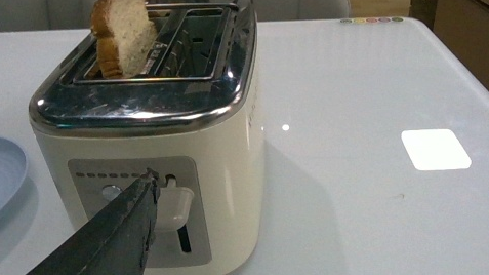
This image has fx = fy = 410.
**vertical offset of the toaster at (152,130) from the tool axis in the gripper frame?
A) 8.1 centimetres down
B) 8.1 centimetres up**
A

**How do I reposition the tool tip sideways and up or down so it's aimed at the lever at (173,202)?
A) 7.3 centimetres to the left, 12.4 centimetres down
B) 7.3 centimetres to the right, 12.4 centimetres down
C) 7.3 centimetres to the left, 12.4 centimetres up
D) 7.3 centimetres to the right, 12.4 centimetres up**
A

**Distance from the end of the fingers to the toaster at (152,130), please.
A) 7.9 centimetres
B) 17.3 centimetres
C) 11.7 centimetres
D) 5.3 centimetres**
B

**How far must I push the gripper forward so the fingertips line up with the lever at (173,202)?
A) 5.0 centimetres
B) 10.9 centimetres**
B

